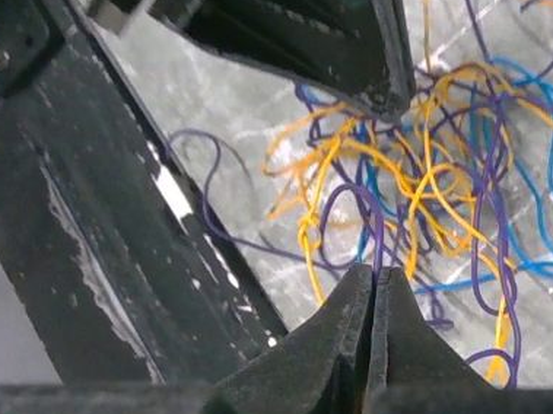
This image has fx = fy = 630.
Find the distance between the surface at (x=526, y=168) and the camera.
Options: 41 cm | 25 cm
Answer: 25 cm
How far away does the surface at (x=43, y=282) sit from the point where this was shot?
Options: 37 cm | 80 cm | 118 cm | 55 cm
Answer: 37 cm
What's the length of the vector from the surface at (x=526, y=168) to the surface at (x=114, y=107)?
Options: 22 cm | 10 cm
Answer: 22 cm
